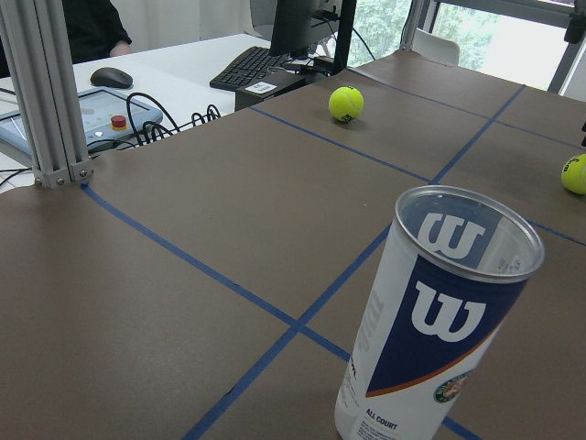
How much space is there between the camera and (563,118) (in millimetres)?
1046

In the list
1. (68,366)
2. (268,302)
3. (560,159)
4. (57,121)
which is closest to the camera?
(68,366)

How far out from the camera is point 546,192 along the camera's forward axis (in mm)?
721

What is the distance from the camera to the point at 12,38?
0.445 metres

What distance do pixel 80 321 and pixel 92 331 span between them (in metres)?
0.019

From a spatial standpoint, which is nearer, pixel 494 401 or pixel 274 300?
pixel 494 401

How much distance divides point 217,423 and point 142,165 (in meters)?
0.416

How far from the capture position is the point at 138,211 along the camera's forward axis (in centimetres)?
54.4

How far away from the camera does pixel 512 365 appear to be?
0.417 meters

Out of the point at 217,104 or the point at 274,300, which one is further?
the point at 217,104

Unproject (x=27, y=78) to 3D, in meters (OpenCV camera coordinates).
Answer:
(-0.296, -0.160, 0.472)

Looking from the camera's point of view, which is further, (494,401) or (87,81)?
(87,81)

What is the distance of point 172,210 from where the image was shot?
55.3 centimetres

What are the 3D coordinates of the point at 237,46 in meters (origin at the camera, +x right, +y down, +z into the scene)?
(-0.207, -0.654, 1.585)

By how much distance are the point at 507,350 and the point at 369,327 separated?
250 millimetres

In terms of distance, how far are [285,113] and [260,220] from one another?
14.62 inches

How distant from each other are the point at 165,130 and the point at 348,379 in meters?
0.626

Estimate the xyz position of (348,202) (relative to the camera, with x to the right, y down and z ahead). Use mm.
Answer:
(81, -29, 621)

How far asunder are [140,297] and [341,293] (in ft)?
0.692

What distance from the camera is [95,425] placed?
324mm

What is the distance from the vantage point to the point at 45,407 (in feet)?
1.083

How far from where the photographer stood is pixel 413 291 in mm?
218

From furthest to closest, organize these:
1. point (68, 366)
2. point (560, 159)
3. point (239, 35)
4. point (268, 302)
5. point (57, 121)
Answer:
point (239, 35)
point (560, 159)
point (57, 121)
point (268, 302)
point (68, 366)
